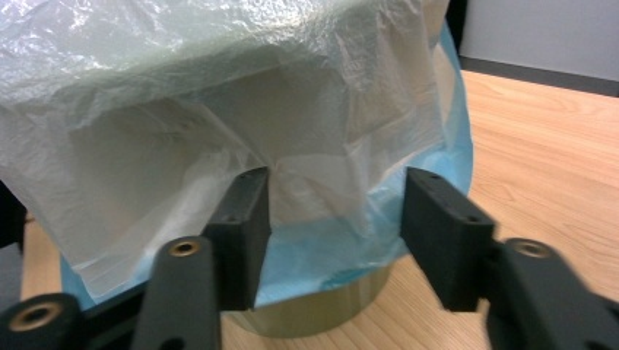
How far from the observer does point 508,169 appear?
29.6 centimetres

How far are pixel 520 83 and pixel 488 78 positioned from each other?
4.2cm

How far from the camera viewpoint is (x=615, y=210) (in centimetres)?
24.0

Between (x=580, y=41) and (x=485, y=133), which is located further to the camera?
(x=580, y=41)

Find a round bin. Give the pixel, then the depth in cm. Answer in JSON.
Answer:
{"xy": [321, 311], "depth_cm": 19.7}

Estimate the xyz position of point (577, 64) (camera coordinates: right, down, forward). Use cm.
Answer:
(119.3, -48.7, 140.0)

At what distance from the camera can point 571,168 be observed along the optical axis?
11.12 inches

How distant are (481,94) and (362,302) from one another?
334mm

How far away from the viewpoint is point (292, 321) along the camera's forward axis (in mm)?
200

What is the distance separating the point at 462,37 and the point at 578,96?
5.189 ft

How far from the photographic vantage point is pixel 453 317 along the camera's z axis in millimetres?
204

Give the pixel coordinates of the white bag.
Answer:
(241, 94)

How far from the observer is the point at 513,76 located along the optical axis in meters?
1.616

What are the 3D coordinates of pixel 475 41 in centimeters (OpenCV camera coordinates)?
(89.5, -71.5, 169.5)

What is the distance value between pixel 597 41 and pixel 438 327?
1.698 meters

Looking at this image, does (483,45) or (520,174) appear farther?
(483,45)

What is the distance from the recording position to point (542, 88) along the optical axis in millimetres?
396

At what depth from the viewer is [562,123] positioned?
33.4 centimetres

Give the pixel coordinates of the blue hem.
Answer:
[321, 253]

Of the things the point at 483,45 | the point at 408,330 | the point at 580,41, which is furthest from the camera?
the point at 483,45
